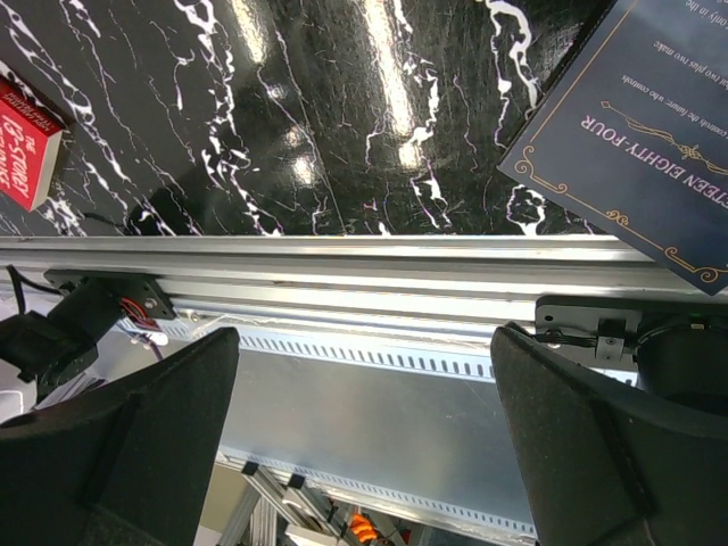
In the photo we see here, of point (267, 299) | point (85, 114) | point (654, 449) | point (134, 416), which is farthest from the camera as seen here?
point (267, 299)

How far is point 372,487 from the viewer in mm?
725

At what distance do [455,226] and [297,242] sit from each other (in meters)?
0.141

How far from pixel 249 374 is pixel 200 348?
1.618ft

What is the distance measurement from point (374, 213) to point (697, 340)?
8.95 inches

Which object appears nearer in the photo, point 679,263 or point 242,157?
point 679,263

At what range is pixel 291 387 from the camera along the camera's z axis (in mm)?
573

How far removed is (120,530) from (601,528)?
0.288 ft

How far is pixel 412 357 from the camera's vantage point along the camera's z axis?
437 millimetres

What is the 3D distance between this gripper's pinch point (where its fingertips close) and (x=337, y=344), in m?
0.322

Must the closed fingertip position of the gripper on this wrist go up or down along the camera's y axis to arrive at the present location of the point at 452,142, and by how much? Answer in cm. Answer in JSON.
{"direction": "up", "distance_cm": 10.2}

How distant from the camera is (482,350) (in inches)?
15.53

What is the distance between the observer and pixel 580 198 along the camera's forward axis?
0.822 feet

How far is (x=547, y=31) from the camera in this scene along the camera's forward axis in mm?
216

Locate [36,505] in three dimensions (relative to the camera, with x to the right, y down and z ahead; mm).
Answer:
(-47, 32, 62)

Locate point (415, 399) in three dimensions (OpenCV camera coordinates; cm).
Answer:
(5.2, 13.4, 49.0)

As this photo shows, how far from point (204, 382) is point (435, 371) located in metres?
0.344

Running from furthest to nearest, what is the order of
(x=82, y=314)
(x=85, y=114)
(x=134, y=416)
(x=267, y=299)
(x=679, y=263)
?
1. (x=82, y=314)
2. (x=267, y=299)
3. (x=85, y=114)
4. (x=679, y=263)
5. (x=134, y=416)

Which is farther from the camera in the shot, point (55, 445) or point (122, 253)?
point (122, 253)

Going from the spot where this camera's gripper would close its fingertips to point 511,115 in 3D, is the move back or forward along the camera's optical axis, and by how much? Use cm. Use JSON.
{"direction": "forward", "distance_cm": 10.1}

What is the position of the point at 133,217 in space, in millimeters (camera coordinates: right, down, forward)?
(-234, -60, 441)

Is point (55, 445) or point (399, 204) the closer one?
point (55, 445)

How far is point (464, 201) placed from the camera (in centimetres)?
29.9

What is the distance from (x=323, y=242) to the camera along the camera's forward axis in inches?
14.68

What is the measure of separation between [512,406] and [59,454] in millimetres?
109

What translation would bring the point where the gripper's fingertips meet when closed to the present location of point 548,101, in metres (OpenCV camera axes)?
(0.093, -0.108, 0.074)

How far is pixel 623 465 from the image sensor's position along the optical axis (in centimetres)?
7.2
